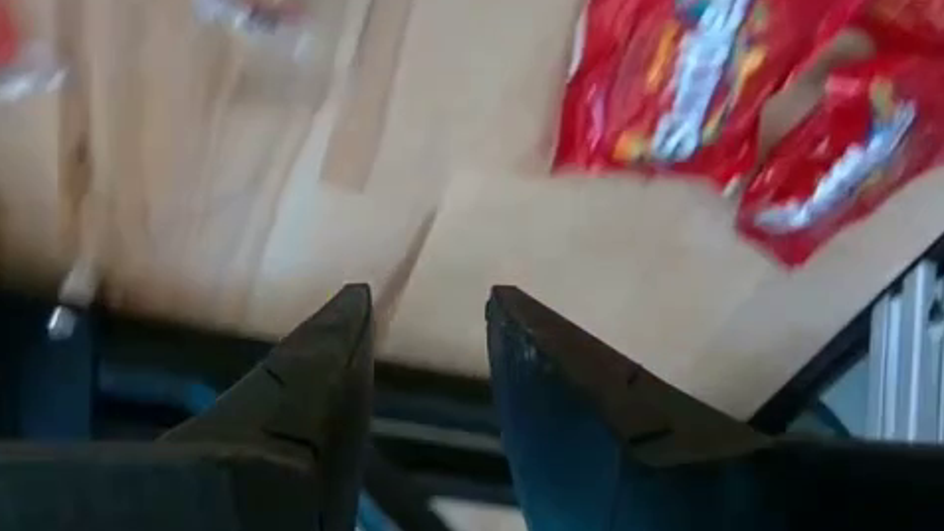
To bring the tool in line with the red candy at (899,119), nudge it right.
Along the gripper's pointing direction, the red candy at (899,119) lies ahead of the fingertips by nine centimetres.
As shown by the wrist cam, the gripper reaches the red candy at (899,119) in aim by moving up.
